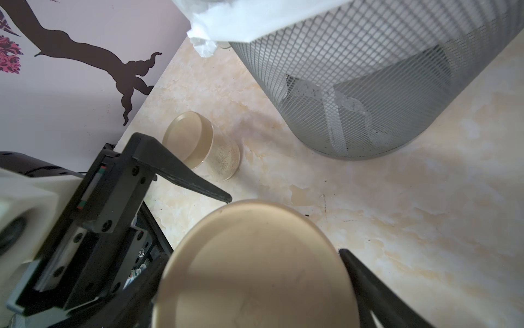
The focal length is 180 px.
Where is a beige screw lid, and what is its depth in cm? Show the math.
Location: (255, 270)
Edges: (167, 264), (343, 264)
Apparent size = 343 − 167 = 176 px
True size ≈ 8.0 cm
Distance = focal length × true size ÷ apparent size = 180 × 8.0 ÷ 176 = 8.2 cm
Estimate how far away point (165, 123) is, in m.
0.495
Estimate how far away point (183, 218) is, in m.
0.368
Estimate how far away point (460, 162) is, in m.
0.213
